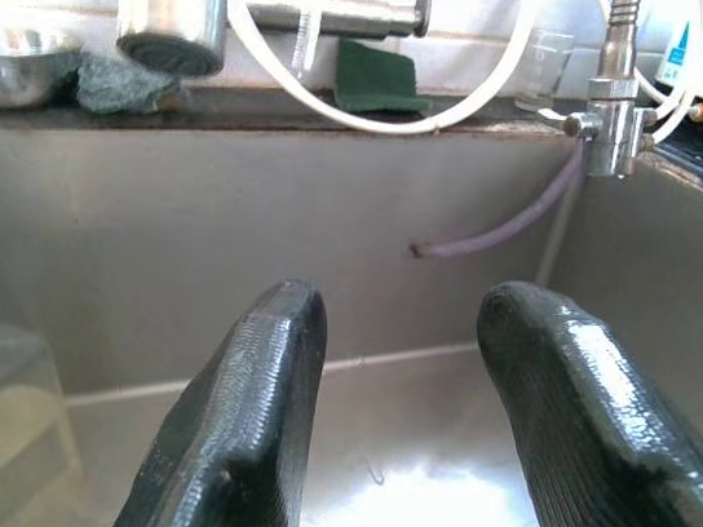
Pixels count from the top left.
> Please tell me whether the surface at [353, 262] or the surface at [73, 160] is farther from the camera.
The surface at [353, 262]
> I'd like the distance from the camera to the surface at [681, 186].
0.338 m
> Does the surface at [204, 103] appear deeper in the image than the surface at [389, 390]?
No
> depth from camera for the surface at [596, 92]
0.270 m
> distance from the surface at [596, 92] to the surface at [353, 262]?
0.215 m
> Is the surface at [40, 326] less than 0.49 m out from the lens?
Yes
